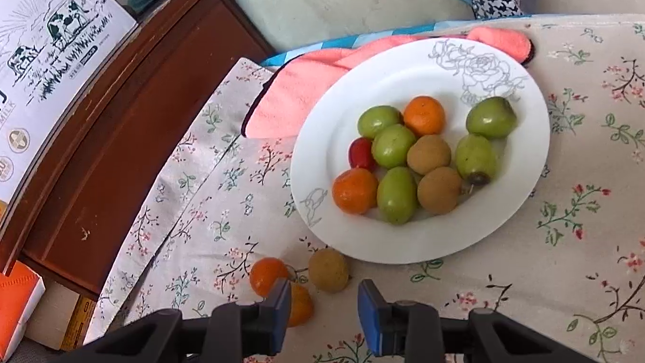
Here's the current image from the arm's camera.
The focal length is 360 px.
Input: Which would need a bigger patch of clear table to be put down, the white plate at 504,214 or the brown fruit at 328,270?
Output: the white plate
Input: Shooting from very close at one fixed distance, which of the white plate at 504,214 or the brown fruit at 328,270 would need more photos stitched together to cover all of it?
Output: the white plate
